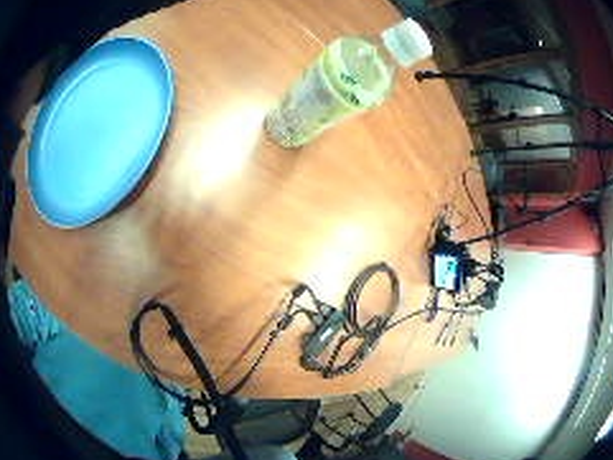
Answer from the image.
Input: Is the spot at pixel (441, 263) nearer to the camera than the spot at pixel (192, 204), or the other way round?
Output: The spot at pixel (192, 204).
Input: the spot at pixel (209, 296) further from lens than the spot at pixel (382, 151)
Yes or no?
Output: No.
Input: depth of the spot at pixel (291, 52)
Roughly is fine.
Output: Around 236 mm.
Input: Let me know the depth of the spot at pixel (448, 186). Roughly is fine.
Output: Around 527 mm.
